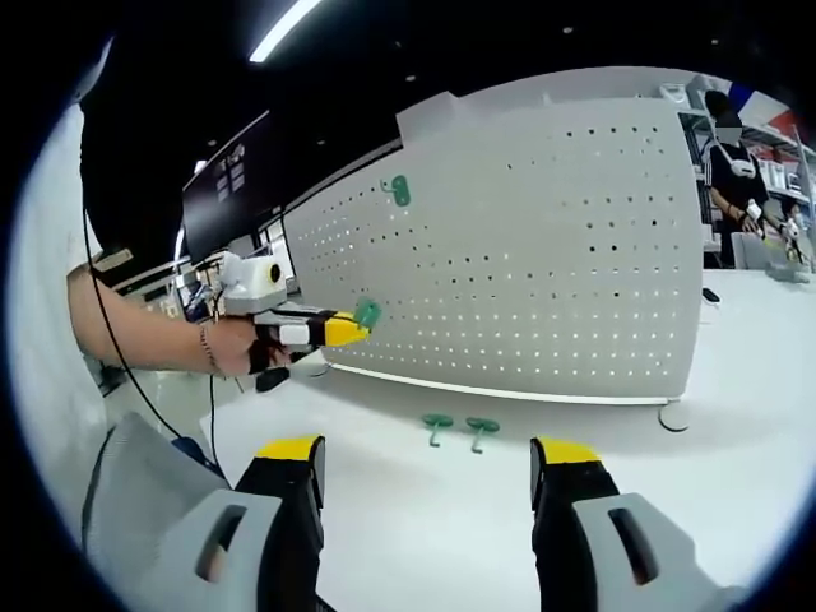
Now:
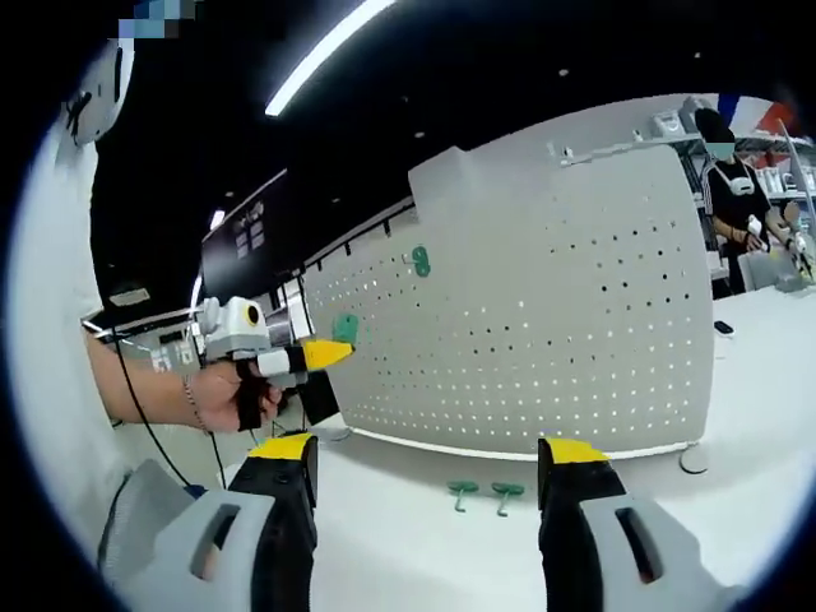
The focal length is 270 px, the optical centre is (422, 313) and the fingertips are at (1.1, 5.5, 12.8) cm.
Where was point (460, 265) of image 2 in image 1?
[441, 195]
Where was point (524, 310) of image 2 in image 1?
[505, 241]
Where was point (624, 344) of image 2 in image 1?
[607, 285]
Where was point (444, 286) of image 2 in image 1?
[424, 217]
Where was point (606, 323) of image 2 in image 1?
[590, 261]
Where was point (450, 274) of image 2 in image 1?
[432, 205]
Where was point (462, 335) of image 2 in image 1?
[440, 264]
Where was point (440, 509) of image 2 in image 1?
[415, 444]
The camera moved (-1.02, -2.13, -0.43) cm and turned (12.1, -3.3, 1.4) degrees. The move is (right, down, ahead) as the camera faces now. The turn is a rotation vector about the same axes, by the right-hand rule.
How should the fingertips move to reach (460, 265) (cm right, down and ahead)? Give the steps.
Same point in image 1: (441, 195)
Lens distortion: too large to triangulate
Depth ≈ 35.1 cm
Right of the camera = (x − centre x) × depth ÷ focal length = (460 − 422) × 35.1 ÷ 270 = 4.9 cm
Down from the camera = (y − centre y) × depth ÷ focal length = (265 − 313) × 35.1 ÷ 270 = -6.2 cm
From the fingertips = (right, down, depth) − fingertips = (4.9, -6.2, 35.1) − (1.1, 5.5, 12.8) = (3.8, -11.7, 22.3) cm
Between the fingers? no
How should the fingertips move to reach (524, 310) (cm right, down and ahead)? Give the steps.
Same point in image 1: (505, 241)
Lens distortion: too large to triangulate
Depth ≈ 31.2 cm
Right of the camera ≈ 12.4 cm
Down from the camera ≈ -0.3 cm
From the fingertips = (right, down, depth) − fingertips = (12.4, -0.3, 31.2) − (1.1, 5.5, 12.8) = (11.3, -5.8, 18.4) cm
Between the fingers? no
